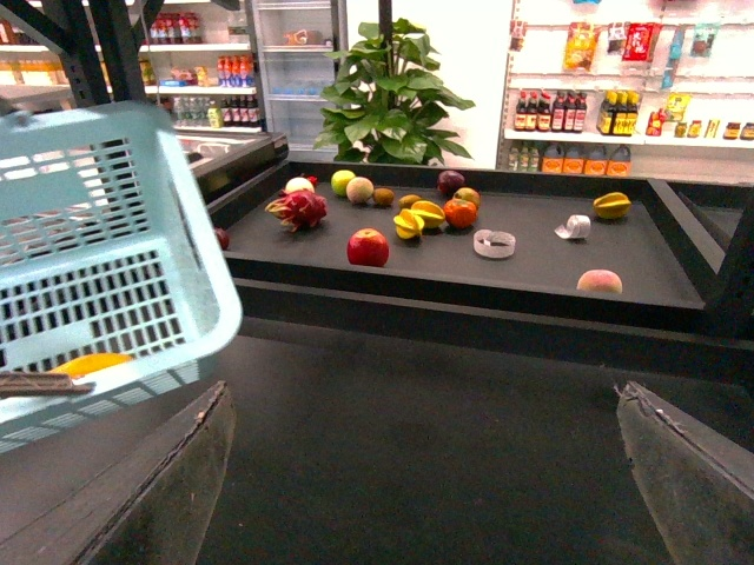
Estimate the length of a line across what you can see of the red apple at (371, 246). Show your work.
Actual size ≈ 8.7 cm
Edges: (348, 244), (388, 248)
Size in pixels = sqrt((388 - 348)^2 + (248 - 244)^2) = 40 px
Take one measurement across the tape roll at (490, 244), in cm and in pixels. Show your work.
Actual size ≈ 9.5 cm
Edges: (474, 244), (515, 244)
Size in pixels = 515 - 474 = 41 px
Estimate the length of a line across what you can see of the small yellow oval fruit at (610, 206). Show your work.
Actual size ≈ 9.1 cm
Edges: (596, 213), (628, 199)
Size in pixels = sqrt((628 - 596)^2 + (213 - 199)^2) = 35 px
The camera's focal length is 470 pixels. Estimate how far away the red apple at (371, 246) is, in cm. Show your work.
Distance from the camera = focal length * actual size / size in pixels = 470 * 8.7 / 40 = 102.2 cm
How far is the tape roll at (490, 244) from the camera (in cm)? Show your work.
Distance from the camera = focal length * actual size / size in pixels = 470 * 9.5 / 41 = 108.9 cm
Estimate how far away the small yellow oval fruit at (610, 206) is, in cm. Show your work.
Distance from the camera = focal length * actual size / size in pixels = 470 * 9.1 / 35 = 122.2 cm
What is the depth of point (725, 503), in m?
0.07
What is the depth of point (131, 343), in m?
0.55
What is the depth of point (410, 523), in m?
0.53
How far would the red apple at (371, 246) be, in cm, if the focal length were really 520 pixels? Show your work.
Distance from the camera = focal length * actual size / size in pixels = 520 * 8.7 / 40 = 113.1 cm
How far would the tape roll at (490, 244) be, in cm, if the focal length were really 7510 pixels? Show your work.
Distance from the camera = focal length * actual size / size in pixels = 7510 * 9.5 / 41 = 1740.1 cm
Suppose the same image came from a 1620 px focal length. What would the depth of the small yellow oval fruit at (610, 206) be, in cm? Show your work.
Distance from the camera = focal length * actual size / size in pixels = 1620 * 9.1 / 35 = 421.2 cm
